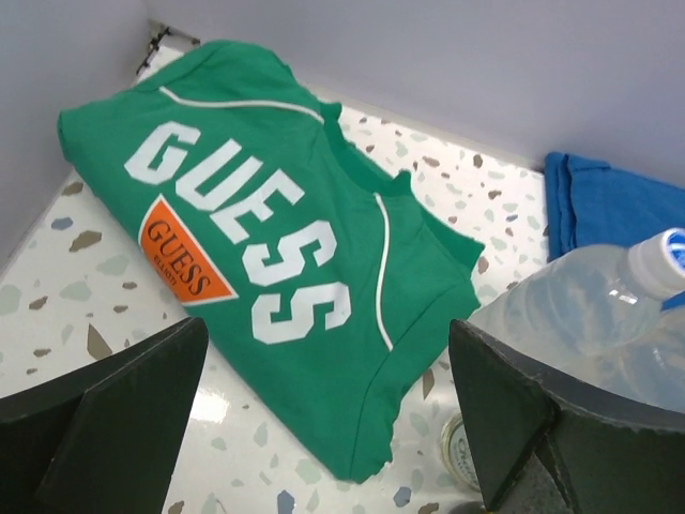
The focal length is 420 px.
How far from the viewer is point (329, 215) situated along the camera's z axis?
351mm

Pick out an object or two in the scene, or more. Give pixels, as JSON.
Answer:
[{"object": "clear plastic bottle", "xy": [589, 321]}]

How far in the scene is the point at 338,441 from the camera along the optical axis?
0.30m

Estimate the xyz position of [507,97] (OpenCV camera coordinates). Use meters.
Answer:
(0.175, -0.179, 0.458)

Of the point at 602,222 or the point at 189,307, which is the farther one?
the point at 602,222

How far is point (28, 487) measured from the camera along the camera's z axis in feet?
0.22

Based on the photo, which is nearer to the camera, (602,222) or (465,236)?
(465,236)

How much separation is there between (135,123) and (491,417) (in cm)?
36.2

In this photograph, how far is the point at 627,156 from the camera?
49.4cm

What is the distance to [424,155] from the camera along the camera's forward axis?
1.563ft

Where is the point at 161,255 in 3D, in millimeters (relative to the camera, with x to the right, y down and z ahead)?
(-142, -4, 314)

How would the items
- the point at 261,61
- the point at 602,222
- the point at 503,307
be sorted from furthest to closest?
the point at 602,222 → the point at 261,61 → the point at 503,307

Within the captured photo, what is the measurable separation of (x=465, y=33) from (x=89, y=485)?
1.483 feet

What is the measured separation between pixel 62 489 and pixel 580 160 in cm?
54.2

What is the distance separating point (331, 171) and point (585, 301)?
24.3 centimetres

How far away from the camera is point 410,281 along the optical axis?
35.3 centimetres

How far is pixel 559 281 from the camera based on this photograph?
248 mm

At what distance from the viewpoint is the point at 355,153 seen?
1.414 feet
